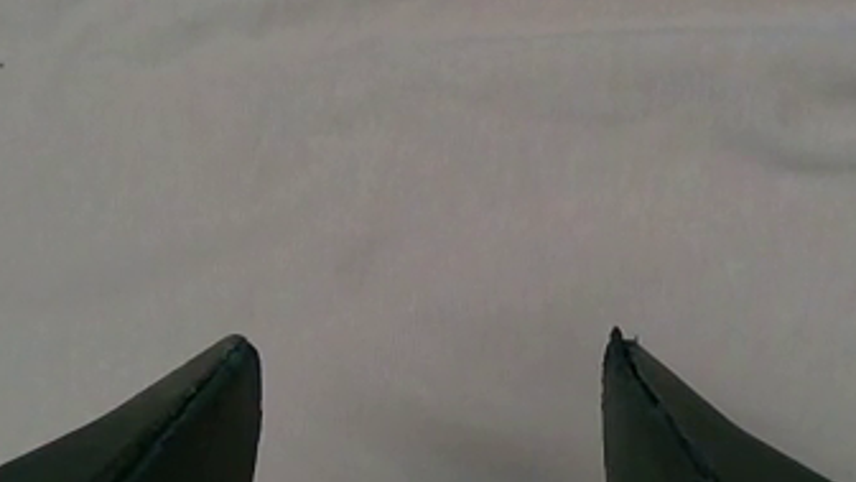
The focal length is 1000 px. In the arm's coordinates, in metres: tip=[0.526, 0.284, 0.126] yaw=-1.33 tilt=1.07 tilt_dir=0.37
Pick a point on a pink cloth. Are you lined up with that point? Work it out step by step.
Pink cloth: pixel (411, 6)
Where the gripper would land if lowered vertically: (544, 387)
Error right in the picture ≈ -0.035 m
Error up in the picture ≈ 0.101 m
Picture right, in the arm's axes = (cos(yaw), sin(yaw)) = (cos(-1.33), sin(-1.33)) = (0.238, -0.971)
Picture up, in the arm's axes = (-sin(yaw), cos(yaw)) = (0.971, 0.238)
Move = error right · picture right + error up · picture up = -0.035 · (0.238, -0.971) + 0.101 · (0.971, 0.238) = (0.090, 0.058) m
Target = tip + move = (0.526, 0.284) + (0.090, 0.058) = (0.616, 0.342) m
Length of the move = √(0.090² + 0.058²) = 0.107 m
Lined up (within 0.02 m)? 0.107 ≥ 0.02, so no
